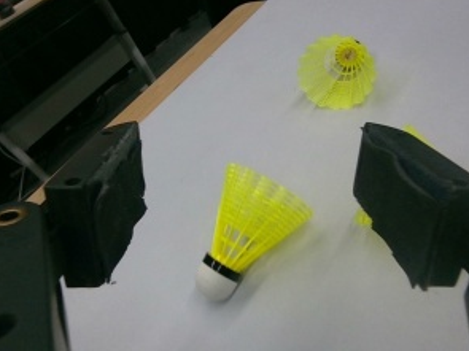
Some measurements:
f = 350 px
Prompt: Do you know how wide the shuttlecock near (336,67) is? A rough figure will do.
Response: around 6cm

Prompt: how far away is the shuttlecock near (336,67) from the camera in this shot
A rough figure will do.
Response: around 32cm

